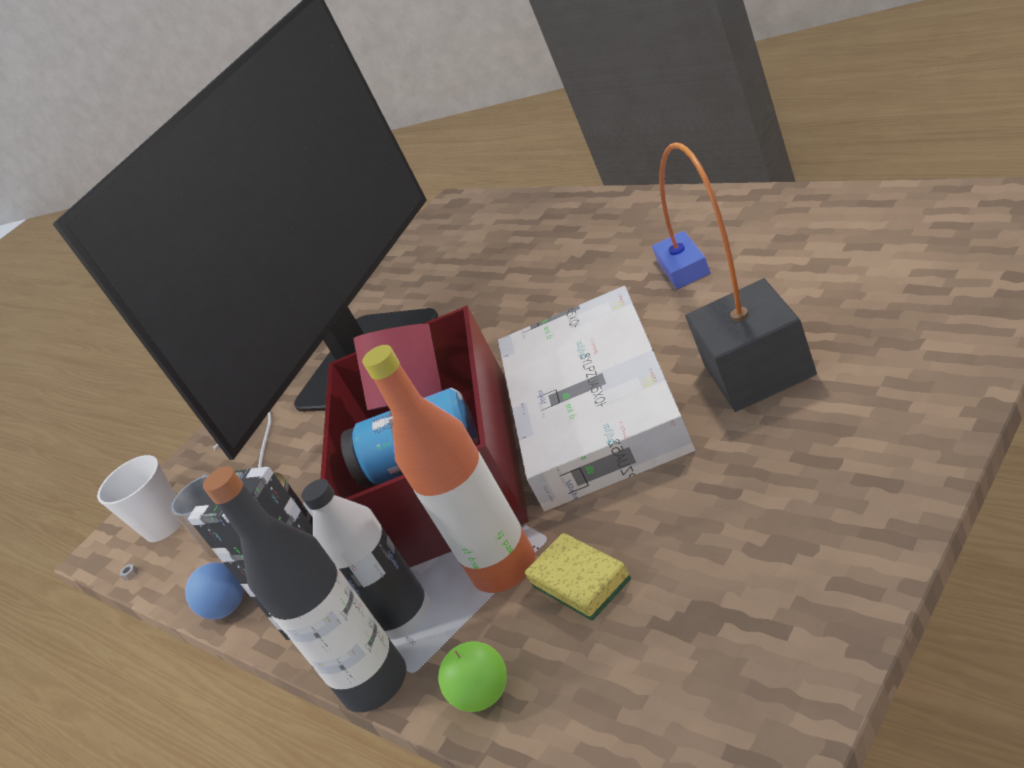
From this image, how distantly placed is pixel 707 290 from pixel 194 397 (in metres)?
0.669

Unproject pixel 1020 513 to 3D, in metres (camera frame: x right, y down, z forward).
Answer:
(0.818, 0.208, 1.749)

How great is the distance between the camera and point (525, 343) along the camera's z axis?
4.597 feet

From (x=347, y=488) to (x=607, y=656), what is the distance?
0.407 m

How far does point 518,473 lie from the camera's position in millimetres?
1275

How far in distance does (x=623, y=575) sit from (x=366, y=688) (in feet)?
0.912

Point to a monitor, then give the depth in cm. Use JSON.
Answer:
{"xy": [254, 226], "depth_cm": 144.6}

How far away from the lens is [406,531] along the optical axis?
1.208 m

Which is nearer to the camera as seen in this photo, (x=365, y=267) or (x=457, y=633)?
(x=457, y=633)

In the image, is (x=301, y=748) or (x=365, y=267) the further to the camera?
(x=301, y=748)

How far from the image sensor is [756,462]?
114.7 cm

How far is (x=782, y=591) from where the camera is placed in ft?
3.295

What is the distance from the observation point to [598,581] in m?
1.072

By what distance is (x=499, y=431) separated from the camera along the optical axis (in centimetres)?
126.3

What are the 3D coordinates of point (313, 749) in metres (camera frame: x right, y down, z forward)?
(-0.359, 0.661, 1.966)

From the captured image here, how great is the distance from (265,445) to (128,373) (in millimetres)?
2162

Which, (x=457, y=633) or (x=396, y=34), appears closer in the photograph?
(x=457, y=633)

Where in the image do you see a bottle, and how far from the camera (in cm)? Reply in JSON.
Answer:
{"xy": [367, 560], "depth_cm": 109.6}

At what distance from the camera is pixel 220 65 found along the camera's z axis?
14.375ft
